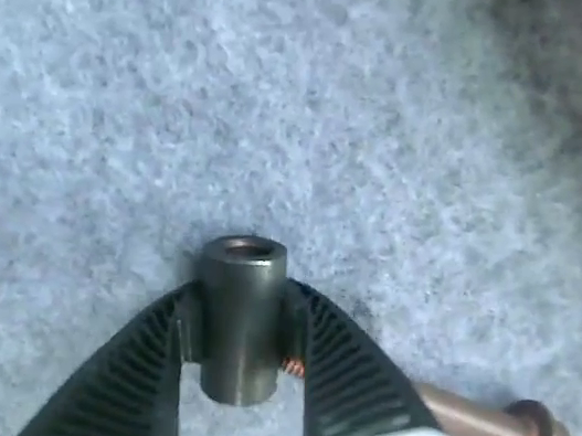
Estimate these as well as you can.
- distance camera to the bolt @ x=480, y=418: 0.13 m
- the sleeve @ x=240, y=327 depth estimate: 0.11 m
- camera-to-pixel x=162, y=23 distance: 0.10 m
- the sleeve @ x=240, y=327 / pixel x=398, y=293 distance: 0.04 m
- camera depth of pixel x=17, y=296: 0.11 m
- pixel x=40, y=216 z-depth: 0.11 m
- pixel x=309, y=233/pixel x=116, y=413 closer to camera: pixel x=116, y=413
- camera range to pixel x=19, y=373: 0.12 m
